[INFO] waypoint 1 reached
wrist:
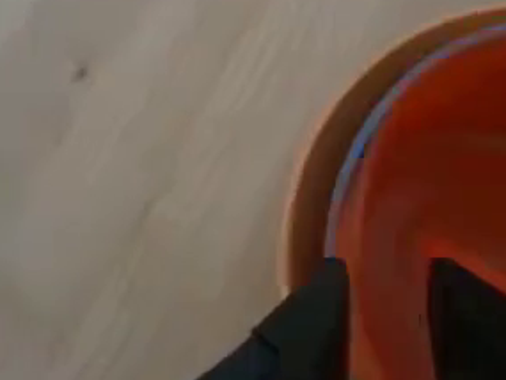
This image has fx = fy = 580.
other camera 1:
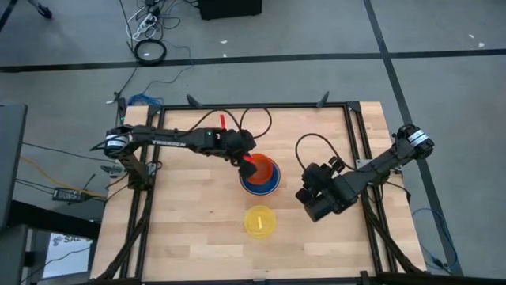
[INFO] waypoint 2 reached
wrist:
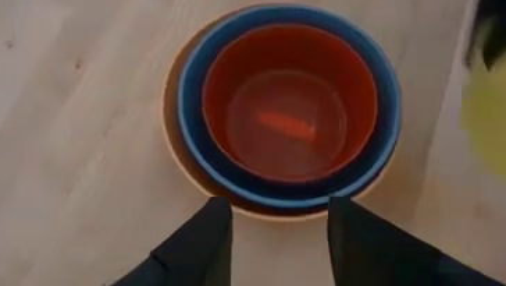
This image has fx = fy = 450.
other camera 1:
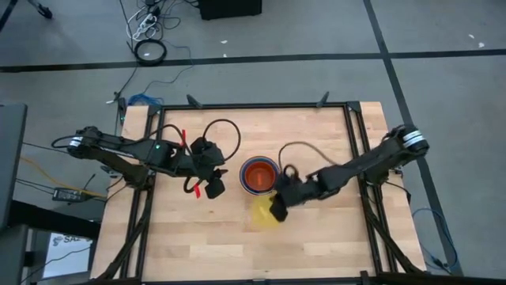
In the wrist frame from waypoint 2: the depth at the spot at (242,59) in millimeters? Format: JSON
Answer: {"answer_mm": 345}
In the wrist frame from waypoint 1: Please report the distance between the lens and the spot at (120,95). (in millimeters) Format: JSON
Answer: {"answer_mm": 253}
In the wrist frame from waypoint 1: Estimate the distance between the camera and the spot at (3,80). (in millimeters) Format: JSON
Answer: {"answer_mm": 259}
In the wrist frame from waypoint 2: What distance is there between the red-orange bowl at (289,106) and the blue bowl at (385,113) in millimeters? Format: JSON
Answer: {"answer_mm": 87}
